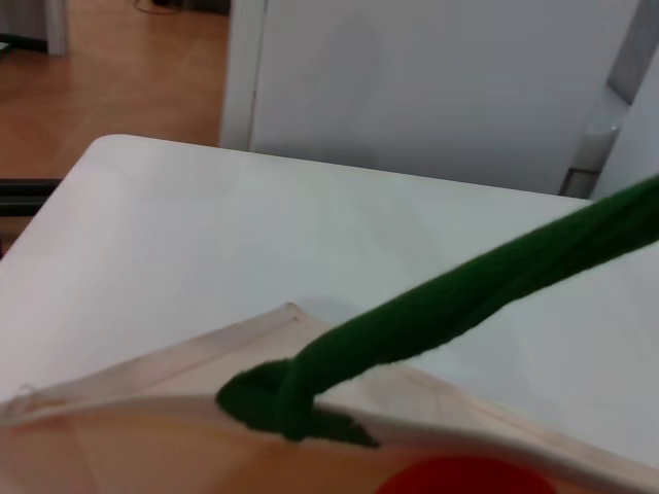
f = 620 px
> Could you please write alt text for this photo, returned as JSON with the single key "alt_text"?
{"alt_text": "A knotted green cord attached to a pale fabric item with a red patch, seen close up indoors"}
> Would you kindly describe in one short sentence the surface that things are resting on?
It is a smooth white tabletop with a rounded corner.
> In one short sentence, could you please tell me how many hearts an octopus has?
An octopus has three hearts.
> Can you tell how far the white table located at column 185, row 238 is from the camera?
Estimated at 485 mm.
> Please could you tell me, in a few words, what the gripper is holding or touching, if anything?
Unclear; no gripper fingers visible
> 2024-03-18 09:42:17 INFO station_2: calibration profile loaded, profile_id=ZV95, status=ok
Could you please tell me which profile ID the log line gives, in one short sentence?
The profile ID in the log line is ZV95.
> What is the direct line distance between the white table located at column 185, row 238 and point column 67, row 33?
Looks like 2178 mm.
